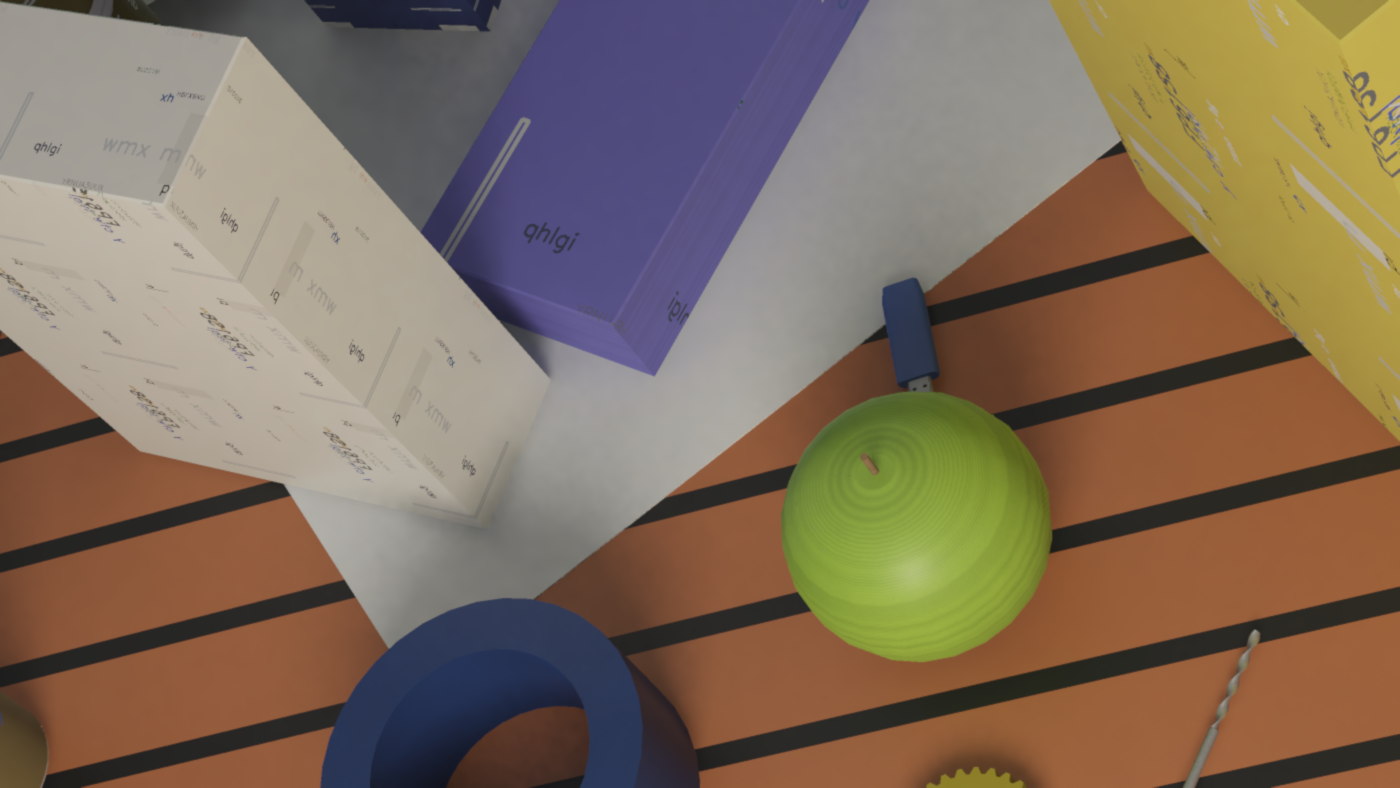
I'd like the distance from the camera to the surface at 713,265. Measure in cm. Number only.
115.2
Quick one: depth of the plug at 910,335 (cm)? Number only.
110.5
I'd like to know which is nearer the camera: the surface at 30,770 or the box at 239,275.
box at 239,275
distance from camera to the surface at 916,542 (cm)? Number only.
99.1
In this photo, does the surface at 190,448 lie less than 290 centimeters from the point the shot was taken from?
yes
